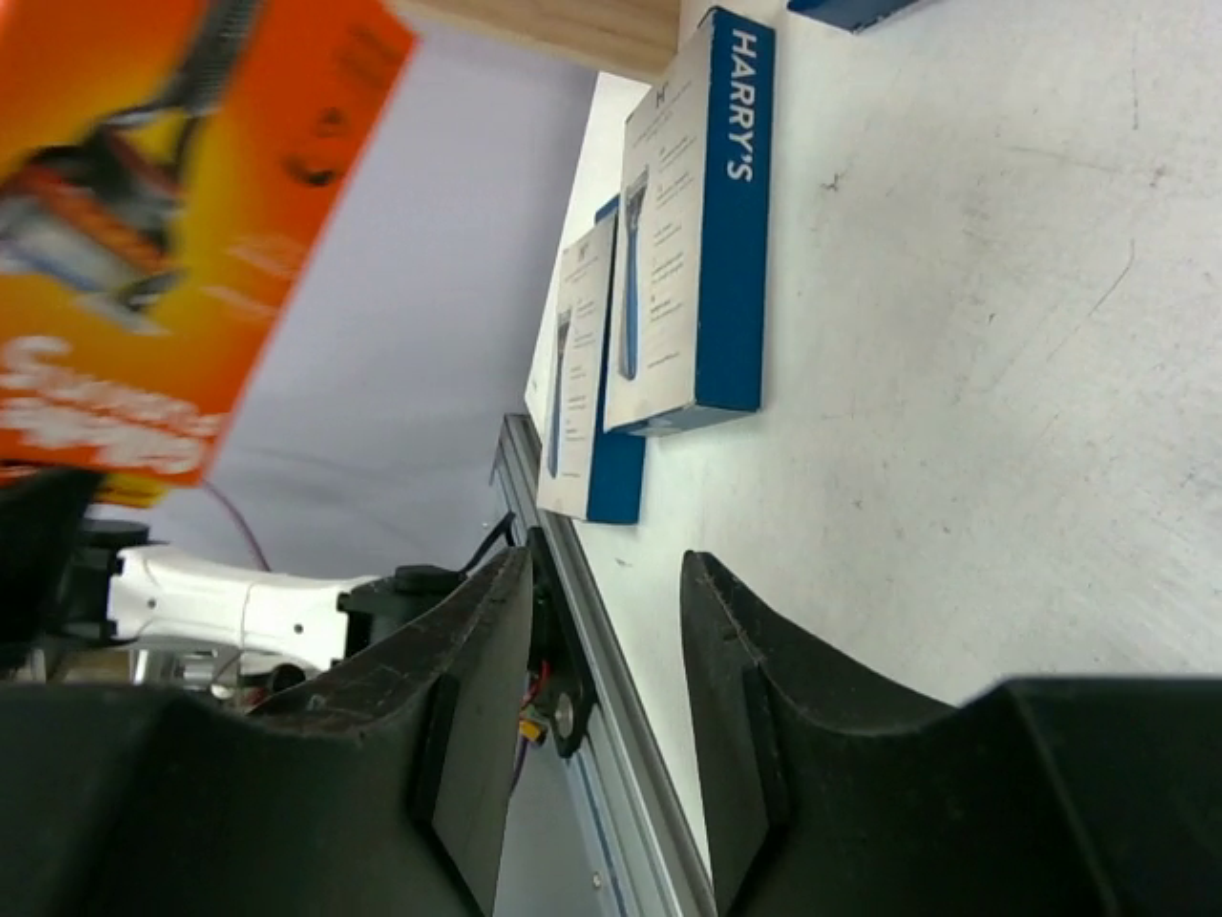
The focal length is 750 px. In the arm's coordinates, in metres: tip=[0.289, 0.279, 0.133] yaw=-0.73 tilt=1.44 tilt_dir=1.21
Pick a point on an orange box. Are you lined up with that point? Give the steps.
Orange box: pixel (184, 134)
Spot straight below the gripper: (1063, 585)
Error right in the picture ≈ -0.066 m
Error up in the picture ≈ 0.125 m
Picture right, in the arm's axes = (cos(yaw), sin(yaw)) = (cos(-0.73), sin(-0.73)) = (0.745, -0.667)
Picture up, in the arm's axes = (-sin(yaw), cos(yaw)) = (0.667, 0.745)
Move = error right × picture right + error up × picture up = -0.066 × (0.745, -0.667) + 0.125 × (0.667, 0.745) = (0.034, 0.137) m
Target = tip + move = (0.289, 0.279) + (0.034, 0.137) = (0.323, 0.416) m
Distance to move = √(0.034² + 0.137²) = 0.141 m
Lined up (within 0.02 m)? 0.141 ≥ 0.02, so no
